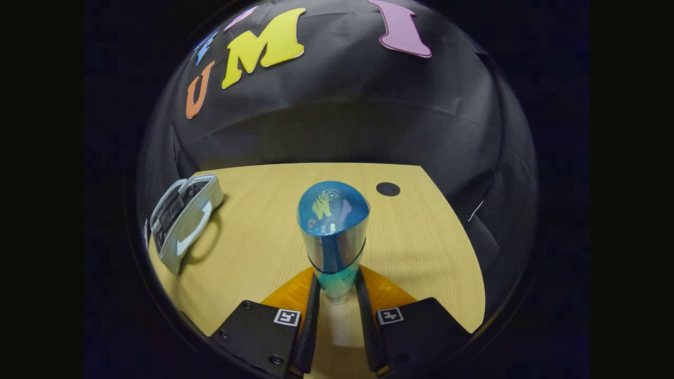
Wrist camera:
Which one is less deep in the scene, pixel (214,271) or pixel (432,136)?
pixel (214,271)
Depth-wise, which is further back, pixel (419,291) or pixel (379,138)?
pixel (379,138)
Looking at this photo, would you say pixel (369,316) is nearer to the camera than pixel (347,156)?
Yes
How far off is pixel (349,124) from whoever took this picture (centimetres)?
42.0
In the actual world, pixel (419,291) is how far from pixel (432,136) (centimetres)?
44.6
